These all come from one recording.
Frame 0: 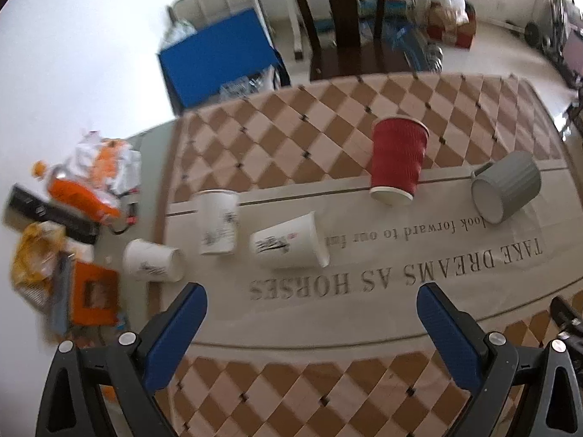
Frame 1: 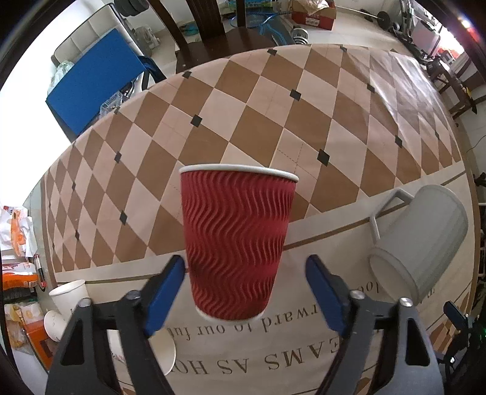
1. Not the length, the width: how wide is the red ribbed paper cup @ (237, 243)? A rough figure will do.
about 0.06 meters
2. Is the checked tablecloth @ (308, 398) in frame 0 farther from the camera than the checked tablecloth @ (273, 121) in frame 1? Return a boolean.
true
